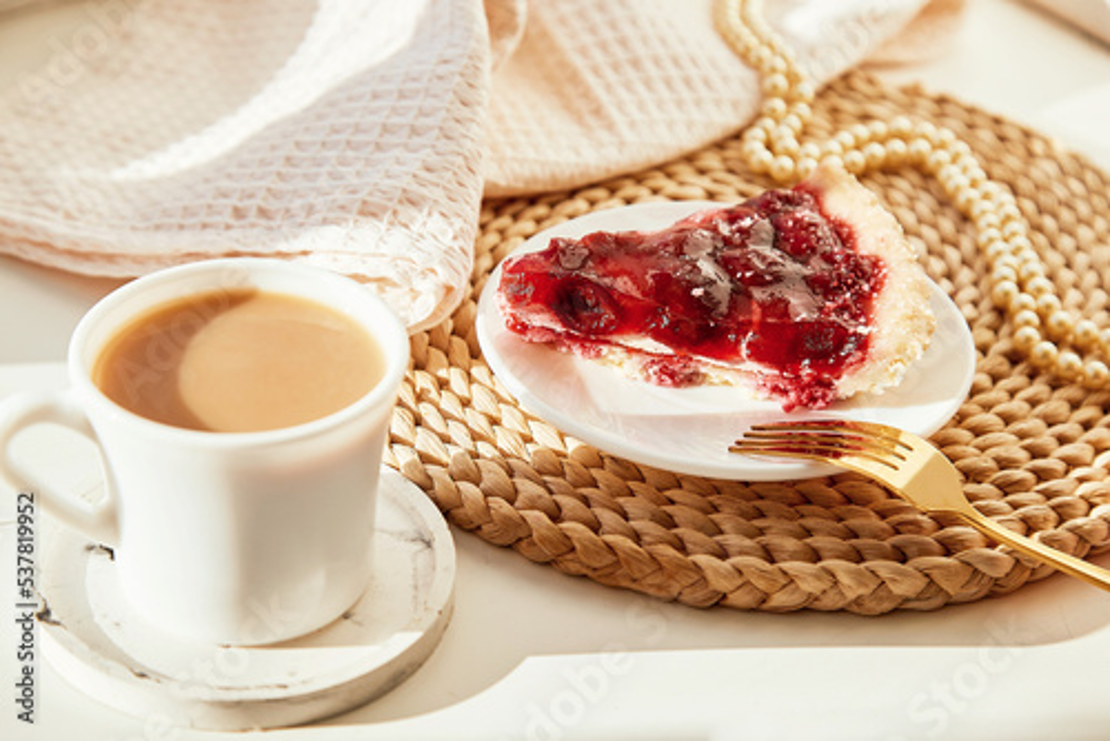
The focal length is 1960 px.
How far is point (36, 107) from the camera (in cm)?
68.7
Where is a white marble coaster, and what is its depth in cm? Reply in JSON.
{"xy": [267, 668], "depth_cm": 48.9}
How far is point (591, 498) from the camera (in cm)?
56.0
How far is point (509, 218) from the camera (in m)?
0.68
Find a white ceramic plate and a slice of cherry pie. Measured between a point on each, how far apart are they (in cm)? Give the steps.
White ceramic plate: pixel (704, 407), depth ≈ 57.7 cm
Slice of cherry pie: pixel (738, 296), depth ≈ 59.8 cm
Gap across the image ≈ 3.5 cm
Depth gap = 59.8 - 57.7 = 2.1 cm
Straight-line distance = √(gap across the image² + depth gap²) = √(3.5² + 2.1²) = 4.1 cm
